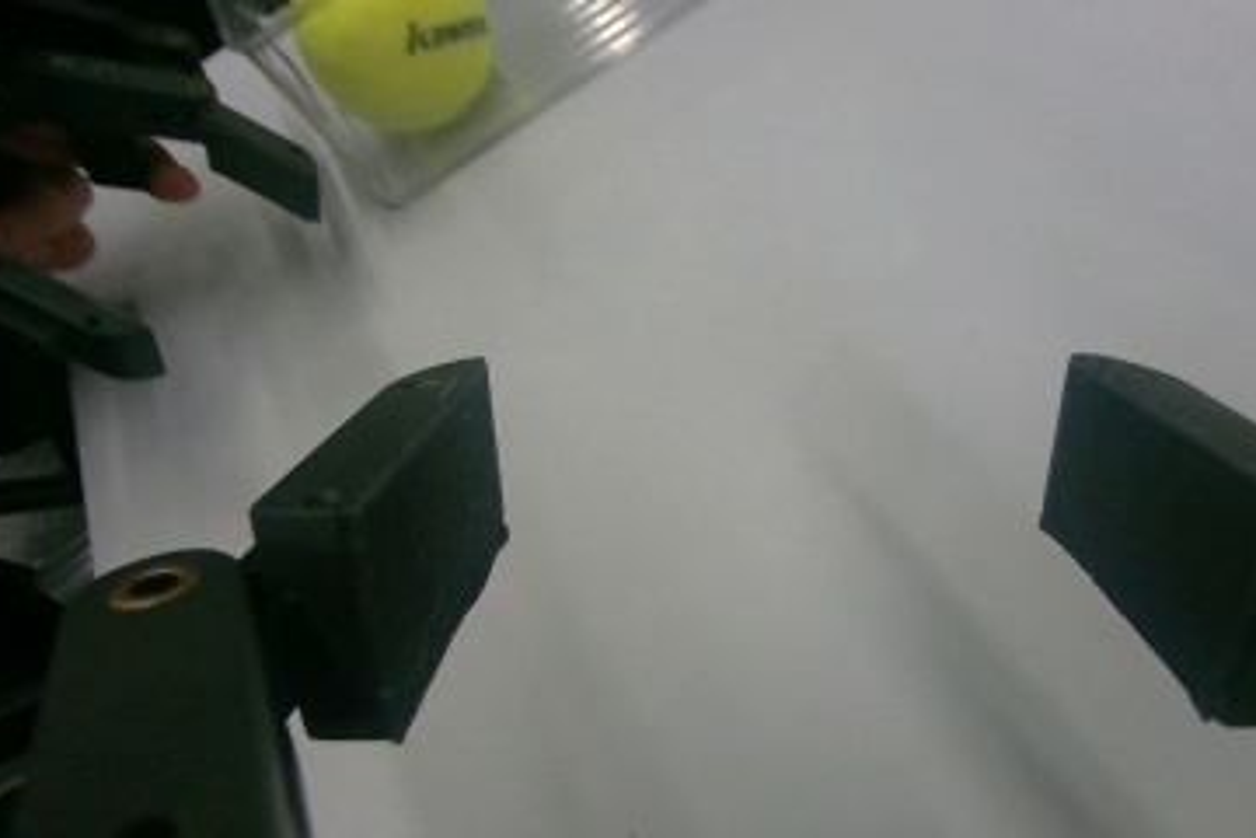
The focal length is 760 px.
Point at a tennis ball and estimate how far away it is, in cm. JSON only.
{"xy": [395, 54], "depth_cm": 25.6}
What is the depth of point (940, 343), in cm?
19.1
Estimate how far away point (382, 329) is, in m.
0.256
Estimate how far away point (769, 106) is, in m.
0.255
